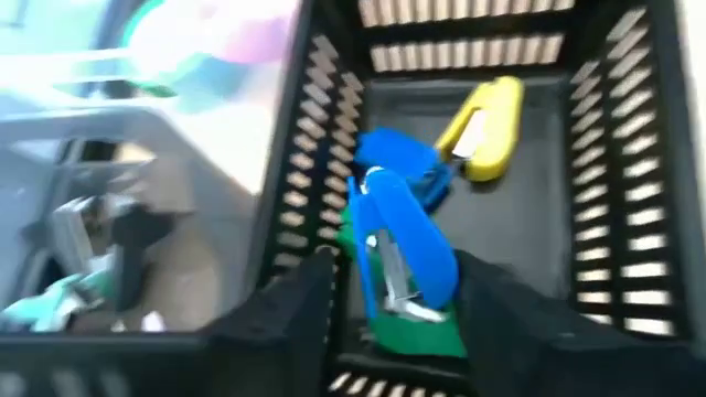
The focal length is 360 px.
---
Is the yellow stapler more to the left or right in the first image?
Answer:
Right
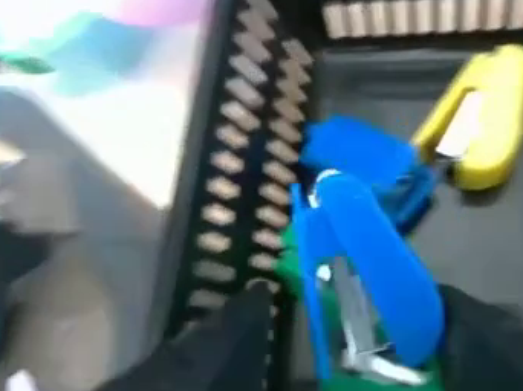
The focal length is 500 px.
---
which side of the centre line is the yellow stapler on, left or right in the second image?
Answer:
Right
